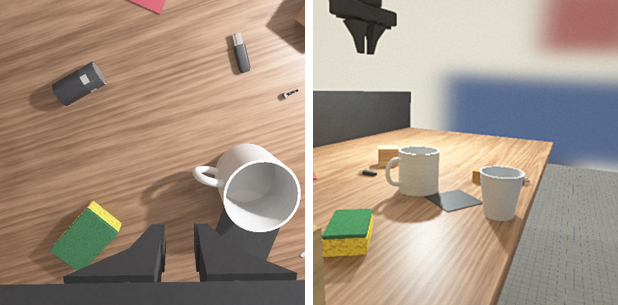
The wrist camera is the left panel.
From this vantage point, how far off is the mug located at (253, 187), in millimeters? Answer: 437 millimeters
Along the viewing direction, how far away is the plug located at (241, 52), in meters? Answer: 0.390 meters
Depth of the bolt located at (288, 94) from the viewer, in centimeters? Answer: 40.2 centimeters
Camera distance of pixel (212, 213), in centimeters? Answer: 45.6 centimeters
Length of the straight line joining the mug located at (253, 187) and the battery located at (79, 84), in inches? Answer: 11.0 inches
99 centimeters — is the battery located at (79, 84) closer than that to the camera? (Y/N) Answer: Y
